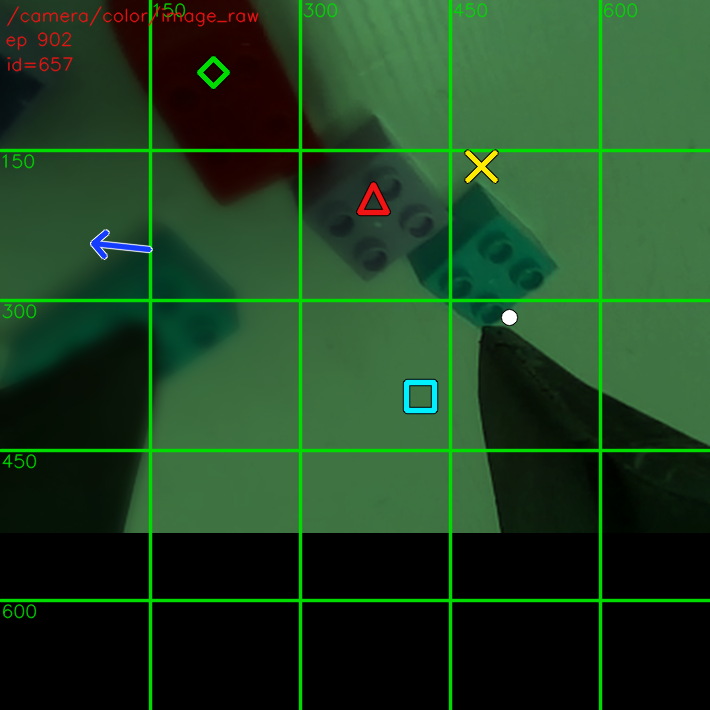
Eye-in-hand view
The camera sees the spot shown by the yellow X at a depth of 22.4 centimetres.
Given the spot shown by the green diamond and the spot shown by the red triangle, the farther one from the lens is the spot shown by the red triangle.
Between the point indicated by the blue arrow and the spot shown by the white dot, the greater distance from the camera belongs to the spot shown by the white dot.
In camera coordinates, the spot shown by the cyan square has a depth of 27.7 centimetres.
